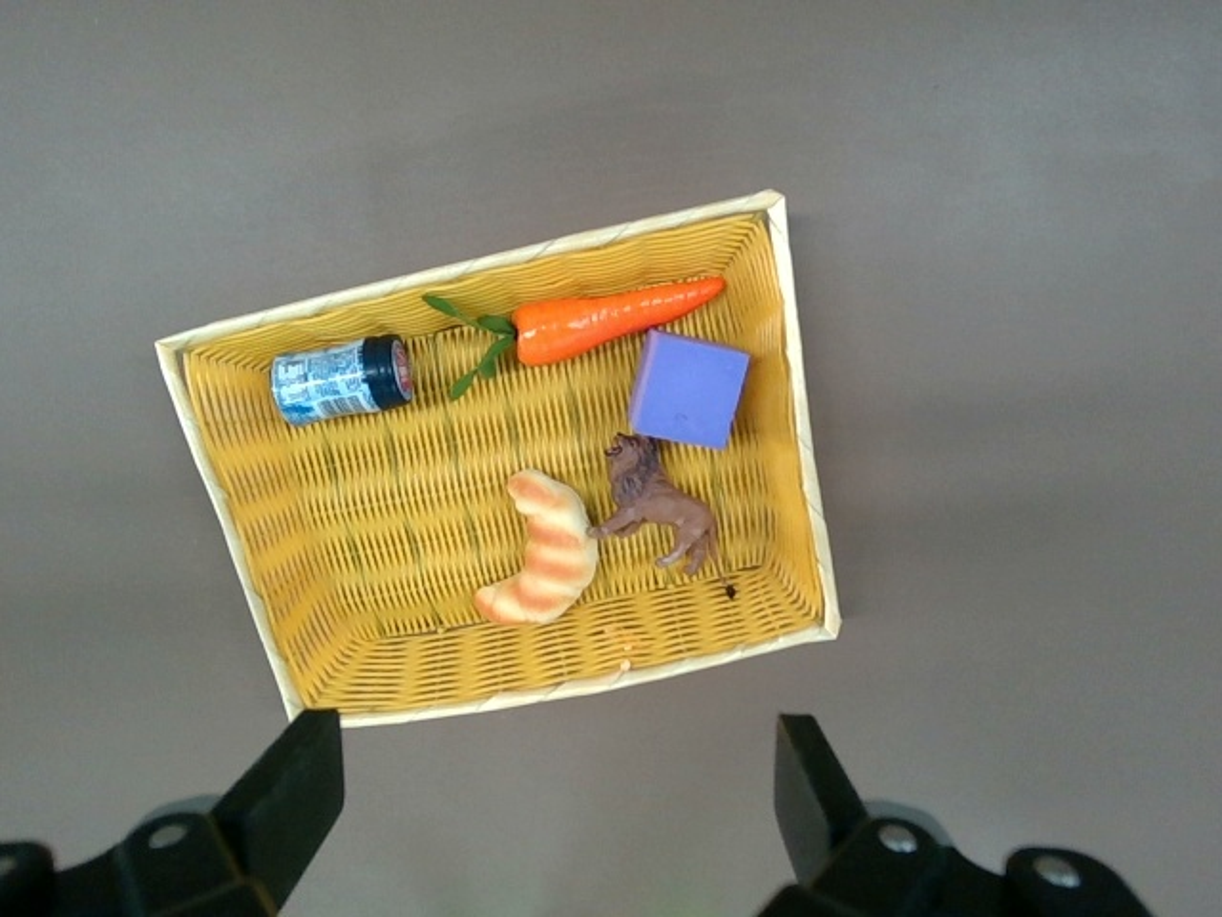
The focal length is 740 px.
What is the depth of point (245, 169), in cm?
48.9
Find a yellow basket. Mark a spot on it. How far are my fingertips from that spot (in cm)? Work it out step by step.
Where the fingertips would meet: at (567, 730), depth ≈ 16.4 cm
Yellow basket: at (802, 480), depth ≈ 46.7 cm
Forward = object depth - fingertip depth = 46.7 - 16.4 = 30.3 cm
Right of the fingertips ≈ 12.9 cm
Down from the fingertips ≈ -4.8 cm
Distance = sqrt(forward^2 + right^2 + down^2) = sqrt(30.3^2 + 12.9^2 + (-4.8)^2) = 33.3 cm
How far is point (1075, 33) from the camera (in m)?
0.474
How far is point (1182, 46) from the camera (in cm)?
47.6
